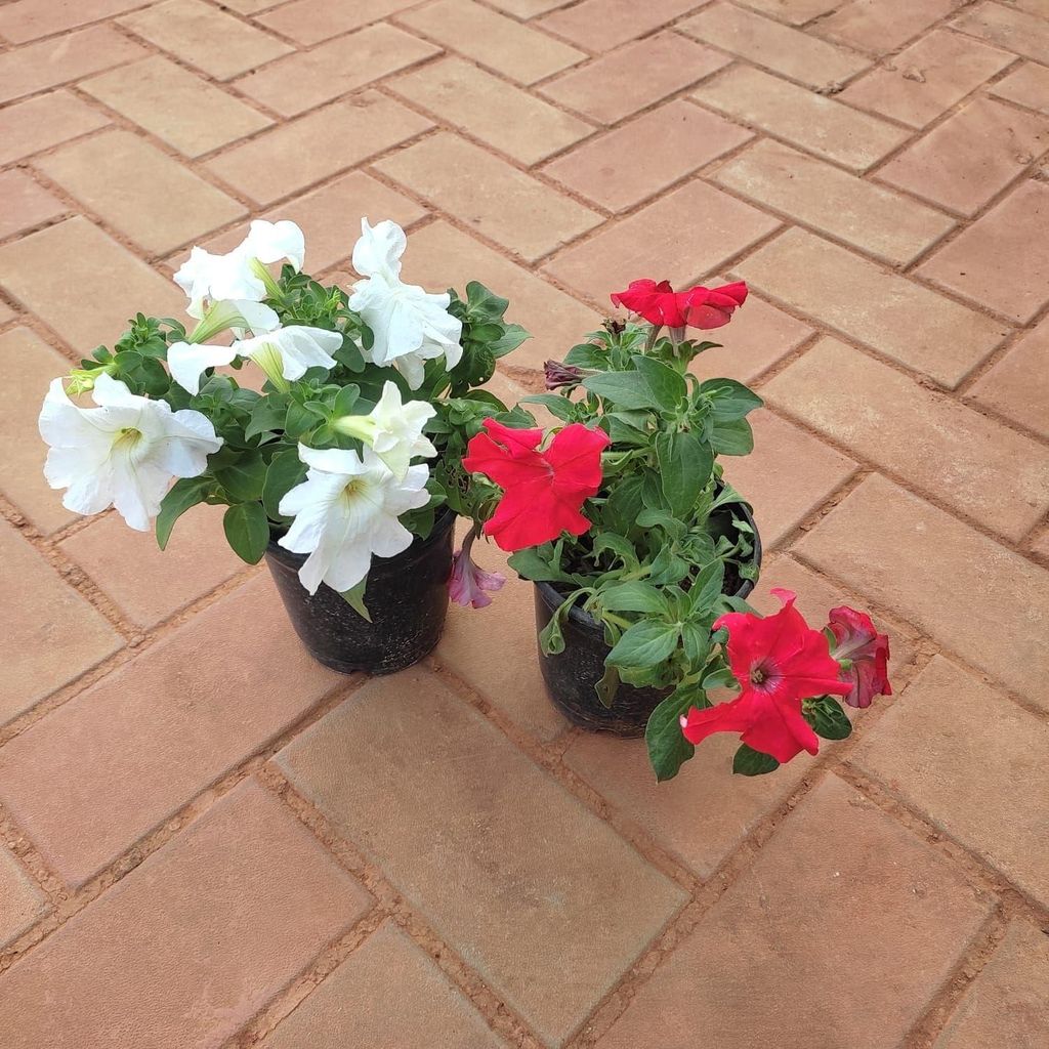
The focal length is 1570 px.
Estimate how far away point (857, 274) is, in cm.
116.1
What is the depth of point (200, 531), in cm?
96.6
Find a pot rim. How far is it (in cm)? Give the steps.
Location: (597, 624)
Opposite edges: (551, 610), (760, 544)
Apparent size = √((760 - 551)² + (610 - 544)²) = 219 px
Actual size ≈ 10.8 cm
Distance = focal length · actual size / apparent size = 1570 · 10.8 / 219 = 77.4 cm
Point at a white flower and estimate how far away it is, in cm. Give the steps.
Location: (121, 450)
Opposite edges: (41, 435), (217, 450)
Apparent size = √((217 - 41)² + (450 - 435)²) = 177 px
Actual size ≈ 7.7 cm
Distance = focal length · actual size / apparent size = 1570 · 7.7 / 177 = 68.3 cm
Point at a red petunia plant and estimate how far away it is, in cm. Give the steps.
Location: (668, 540)
Opposite edges: (572, 351), (782, 758)
Apparent size = √((782 - 572)² + (758 - 351)²) = 458 px
Actual size ≈ 21.0 cm
Distance = focal length · actual size / apparent size = 1570 · 21.0 / 458 = 72.0 cm
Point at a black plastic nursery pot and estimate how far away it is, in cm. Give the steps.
Location: (591, 657)
Opposite edges: (553, 703), (756, 529)
Apparent size = √((756 - 553)² + (703 - 529)²) = 267 px
Actual size ≈ 14.1 cm
Distance = focal length · actual size / apparent size = 1570 · 14.1 / 267 = 82.9 cm
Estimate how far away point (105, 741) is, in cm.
86.0
